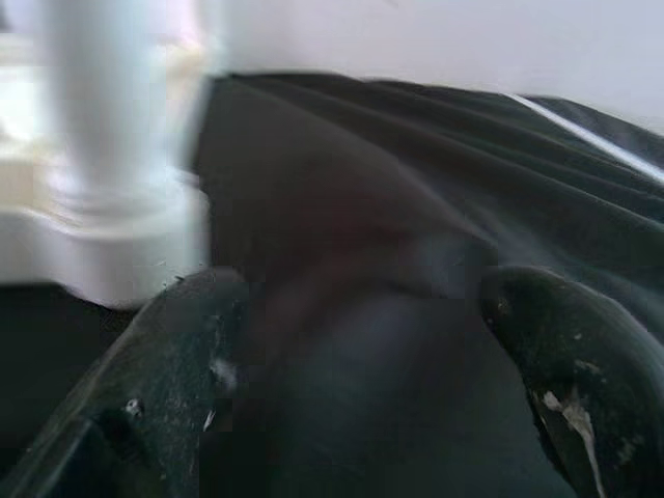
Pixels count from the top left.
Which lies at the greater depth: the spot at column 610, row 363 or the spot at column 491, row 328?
The spot at column 491, row 328
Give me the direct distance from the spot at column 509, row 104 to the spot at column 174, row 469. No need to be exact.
499 mm
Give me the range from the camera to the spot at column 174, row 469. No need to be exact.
64 mm
